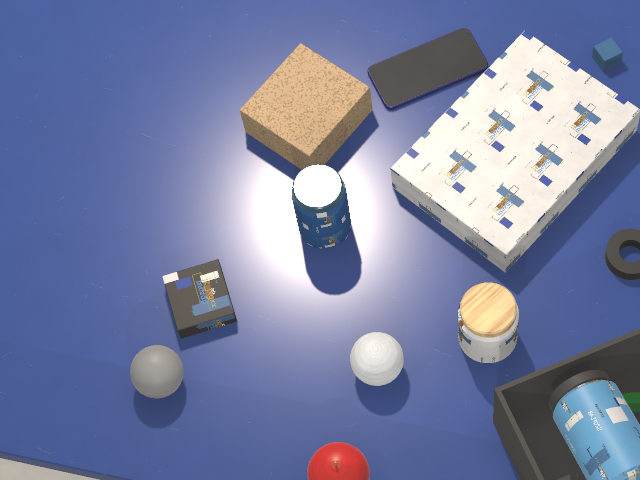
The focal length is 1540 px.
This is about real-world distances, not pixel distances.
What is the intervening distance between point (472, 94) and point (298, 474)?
0.55m

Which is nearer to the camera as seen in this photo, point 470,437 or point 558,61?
point 470,437

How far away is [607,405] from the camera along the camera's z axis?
177.1 centimetres

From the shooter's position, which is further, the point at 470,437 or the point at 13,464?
the point at 13,464

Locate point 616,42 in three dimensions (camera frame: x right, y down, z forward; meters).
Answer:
(0.408, -0.272, 2.125)

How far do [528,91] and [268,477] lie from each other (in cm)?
61.1

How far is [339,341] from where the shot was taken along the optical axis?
6.461 feet

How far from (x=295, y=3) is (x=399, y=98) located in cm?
22.3

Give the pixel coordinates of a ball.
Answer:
(376, 358)

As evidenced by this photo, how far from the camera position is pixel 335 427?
1920 millimetres

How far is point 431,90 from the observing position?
83.03 inches

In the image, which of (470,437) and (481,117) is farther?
(481,117)

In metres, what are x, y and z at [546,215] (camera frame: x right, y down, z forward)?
(0.289, -0.031, 1.972)

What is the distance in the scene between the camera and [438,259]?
200.7 cm

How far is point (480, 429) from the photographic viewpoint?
74.90 inches

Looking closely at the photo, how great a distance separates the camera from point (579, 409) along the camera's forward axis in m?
1.78

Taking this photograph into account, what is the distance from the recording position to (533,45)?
6.791 feet

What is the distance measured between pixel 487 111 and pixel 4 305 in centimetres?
68.5

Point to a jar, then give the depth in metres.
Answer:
(598, 426), 1.758 metres
